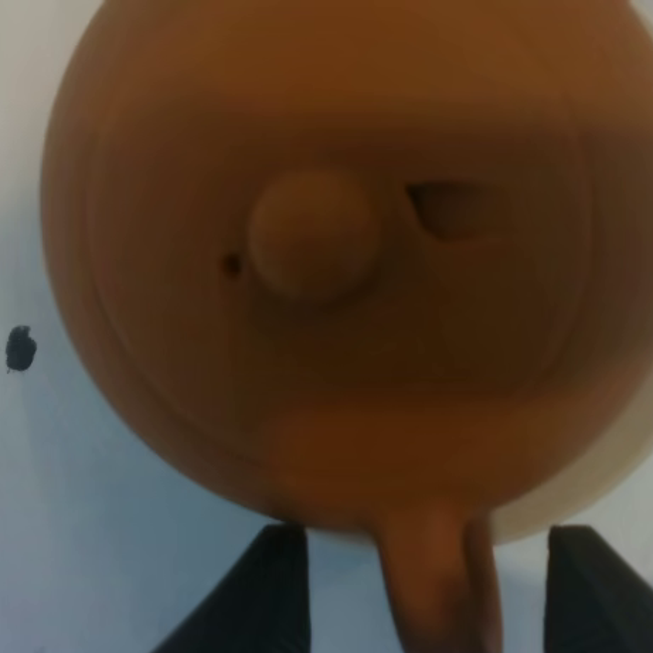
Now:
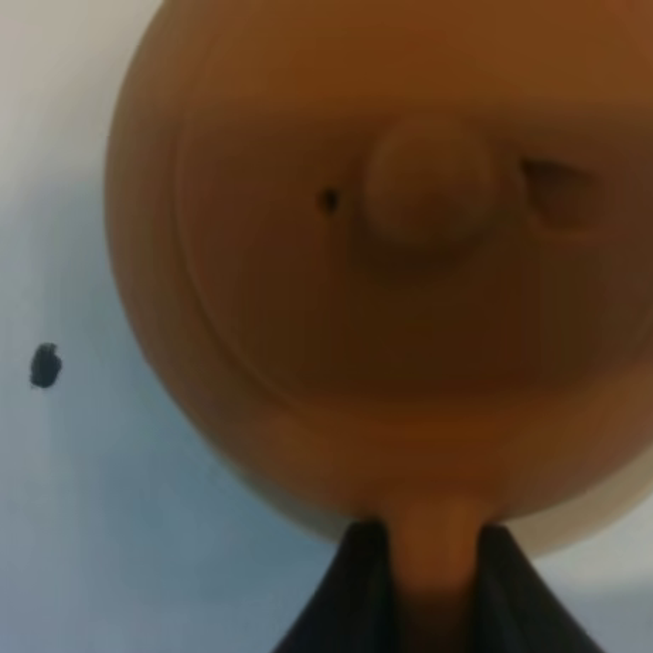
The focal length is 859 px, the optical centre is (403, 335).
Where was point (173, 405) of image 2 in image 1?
hidden
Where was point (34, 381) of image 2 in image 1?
[10, 365]
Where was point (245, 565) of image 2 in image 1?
[237, 535]
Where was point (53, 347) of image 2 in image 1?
[26, 329]
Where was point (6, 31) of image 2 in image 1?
out of view
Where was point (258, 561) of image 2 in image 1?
[249, 530]
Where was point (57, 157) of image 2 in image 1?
[11, 137]
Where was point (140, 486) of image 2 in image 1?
[125, 464]
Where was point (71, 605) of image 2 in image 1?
[67, 587]
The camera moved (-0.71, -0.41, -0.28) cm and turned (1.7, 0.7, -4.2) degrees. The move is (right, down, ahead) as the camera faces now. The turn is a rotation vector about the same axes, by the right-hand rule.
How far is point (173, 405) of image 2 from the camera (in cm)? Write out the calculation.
Same point in image 1: hidden, so can't triangulate
Depth ≈ 17.7 cm
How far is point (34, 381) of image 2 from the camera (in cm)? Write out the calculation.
Same point in image 1: (10, 365)
Lens distortion: small
Without the rotation = (10, 365) rotated by (-1.7, -0.7, 4.2) degrees = (-5, 361)
Parallax in x = -5 − 34 = -39 px
Pixels from centre = -5 − 403 = -408 px
Depth = (focal length × move right − pixels from centre × move ahead) / parallax = (859 × (-0.71) − (-408) × (-0.28)) / (-39) = (-609.89 − 114.24) / (-39) = -724.13 / (-39) = 18.6 cm
